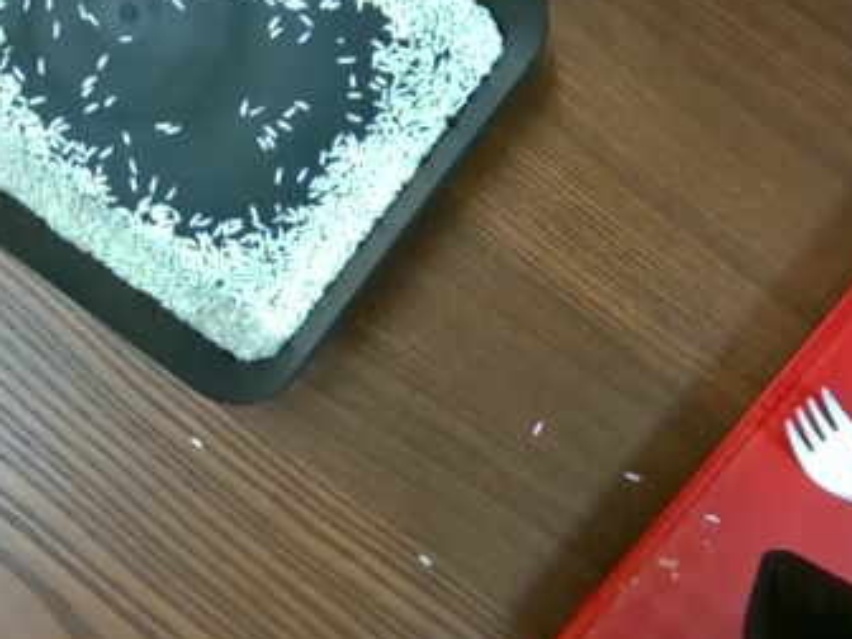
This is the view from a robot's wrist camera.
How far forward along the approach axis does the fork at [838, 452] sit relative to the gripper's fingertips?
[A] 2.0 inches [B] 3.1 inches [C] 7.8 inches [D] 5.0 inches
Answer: [C] 7.8 inches
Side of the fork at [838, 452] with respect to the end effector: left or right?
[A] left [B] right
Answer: [B] right
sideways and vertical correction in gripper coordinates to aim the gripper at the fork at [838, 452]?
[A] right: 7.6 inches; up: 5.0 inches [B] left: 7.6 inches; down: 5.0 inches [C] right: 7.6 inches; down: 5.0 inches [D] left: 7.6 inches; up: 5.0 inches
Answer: [C] right: 7.6 inches; down: 5.0 inches
